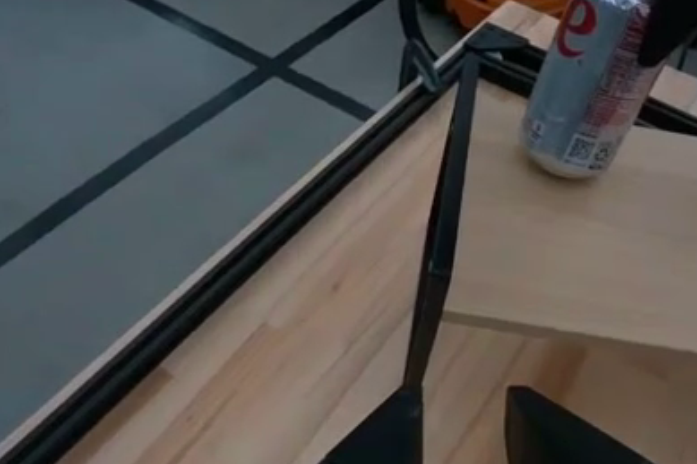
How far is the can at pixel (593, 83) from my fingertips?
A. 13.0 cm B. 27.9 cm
B. 27.9 cm
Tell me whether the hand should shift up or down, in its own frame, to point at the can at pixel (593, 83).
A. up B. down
A. up
